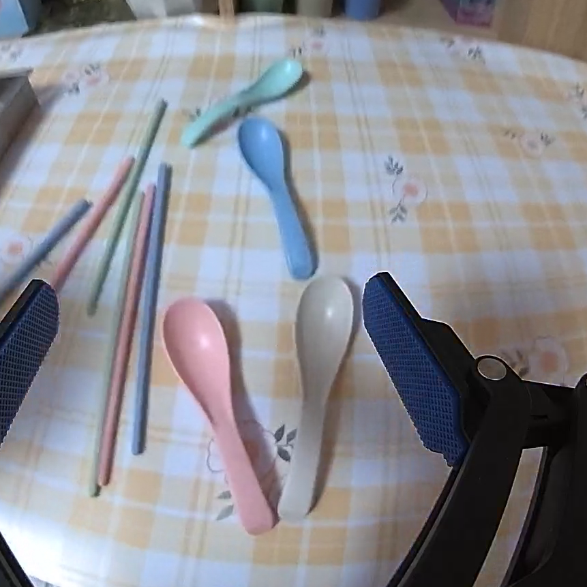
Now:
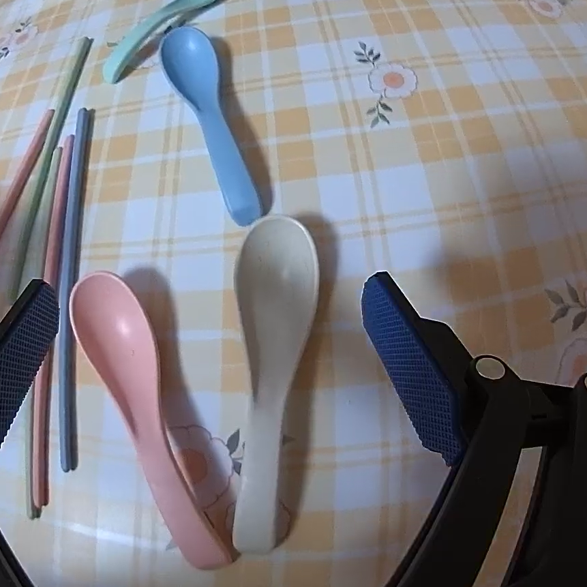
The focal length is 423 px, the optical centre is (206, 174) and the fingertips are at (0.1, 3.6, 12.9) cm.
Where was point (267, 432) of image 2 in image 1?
[311, 426]
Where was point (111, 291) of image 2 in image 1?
[197, 314]
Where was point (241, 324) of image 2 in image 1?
[296, 349]
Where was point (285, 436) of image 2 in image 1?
[324, 430]
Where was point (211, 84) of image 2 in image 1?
[279, 169]
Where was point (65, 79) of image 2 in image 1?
[143, 132]
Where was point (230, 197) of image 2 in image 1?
[290, 257]
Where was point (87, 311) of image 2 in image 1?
[175, 327]
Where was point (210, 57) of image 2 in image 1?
[277, 147]
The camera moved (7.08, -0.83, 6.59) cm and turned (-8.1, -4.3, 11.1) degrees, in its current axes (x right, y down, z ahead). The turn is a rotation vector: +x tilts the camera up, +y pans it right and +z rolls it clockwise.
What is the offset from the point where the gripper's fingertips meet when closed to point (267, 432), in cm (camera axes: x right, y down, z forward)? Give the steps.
Match in image 1: (311, 426)
Lens distortion: too large to triangulate
Estimated depth ~ 13.8 cm
Right of the camera ~ 2.3 cm
Down from the camera ~ 9.8 cm
Offset = (right, down, depth) - fingertips = (2.3, 9.8, 13.8) - (0.1, 3.6, 12.9) = (2.2, 6.2, 0.9) cm
Between the fingers? no
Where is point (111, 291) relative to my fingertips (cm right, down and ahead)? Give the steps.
Match in image 1: (197, 314)
Lens distortion: small
Without the rotation = (197, 314) rotated by (8.1, 4.3, -11.1) degrees = (249, 247)
Parallax in x = 249 - 111 = 138 px
Pixels from centre = 249 - 206 = 43 px
Depth = (focal length * move right - pixels from centre * move ahead) / parallax = (423 * 7.08 - 43 * 6.59) / 138 = (2994.84 - 283.37) / 138 = 2711.47 / 138 = 19.6 cm
Right of the camera ~ -4.6 cm
Down from the camera ~ 5.7 cm
Offset = (right, down, depth) - fingertips = (-4.6, 5.7, 19.6) - (0.1, 3.6, 12.9) = (-4.7, 2.1, 6.7) cm
Between the fingers? no
